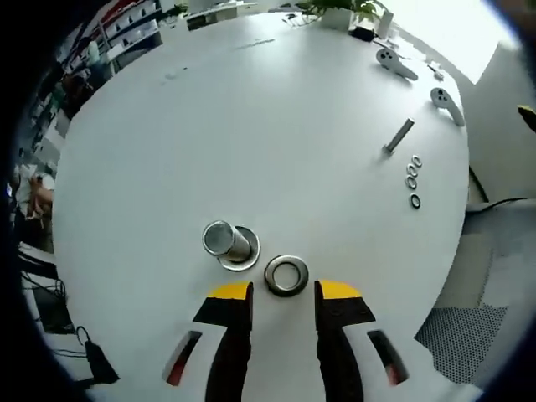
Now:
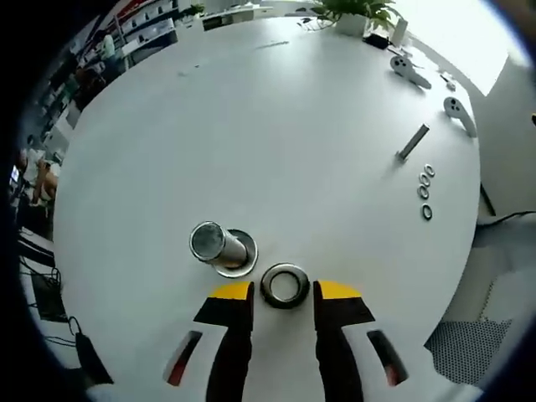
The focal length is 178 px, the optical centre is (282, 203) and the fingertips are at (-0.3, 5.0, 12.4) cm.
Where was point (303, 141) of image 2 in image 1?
[295, 138]
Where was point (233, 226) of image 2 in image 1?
[236, 223]
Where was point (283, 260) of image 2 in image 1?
[284, 252]
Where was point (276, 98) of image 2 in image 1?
[266, 97]
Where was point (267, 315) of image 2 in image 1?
[269, 306]
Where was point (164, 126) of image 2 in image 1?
[157, 128]
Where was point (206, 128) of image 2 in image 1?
[199, 129]
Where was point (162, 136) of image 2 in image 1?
[156, 138]
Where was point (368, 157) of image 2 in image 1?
[356, 151]
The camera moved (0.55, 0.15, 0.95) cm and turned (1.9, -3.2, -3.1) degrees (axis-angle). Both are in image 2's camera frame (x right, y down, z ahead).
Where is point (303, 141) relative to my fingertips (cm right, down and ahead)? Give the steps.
In image 1: (295, 138)
Lens distortion: small
Without the rotation = (295, 138) rotated by (-1.9, 3.2, 3.1) degrees = (308, 145)
Parallax in x = 308 - 303 = 5 px, too small to triangulate
Depth ≈ 18.0 cm
Right of the camera ≈ 2.3 cm
Down from the camera ≈ -6.7 cm
Offset = (right, down, depth) - fingertips = (2.3, -6.7, 18.0) - (-0.3, 5.0, 12.4) = (2.6, -11.7, 5.6) cm
Would the fingertips close on that exact spot? no
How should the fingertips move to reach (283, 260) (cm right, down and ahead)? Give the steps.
In image 1: (284, 252)
Lens distortion: small
Without the rotation = (284, 252) rotated by (-1.9, 3.2, 3.1) degrees = (291, 259)
Parallax in x = 291 - 283 = 8 px, too small to triangulate
Depth ≈ 13.3 cm
Right of the camera = (x - centre x) × depth / focal length = (283 - 282) × 13.3 / 178 = 0.1 cm
Down from the camera = (y - centre y) × depth / focal length = (260 - 203) × 13.3 / 178 = 4.3 cm
Offset = (right, down, depth) - fingertips = (0.1, 4.3, 13.3) - (-0.3, 5.0, 12.4) = (0.4, -0.7, 0.9) cm
Would the fingertips close on that exact spot? maybe
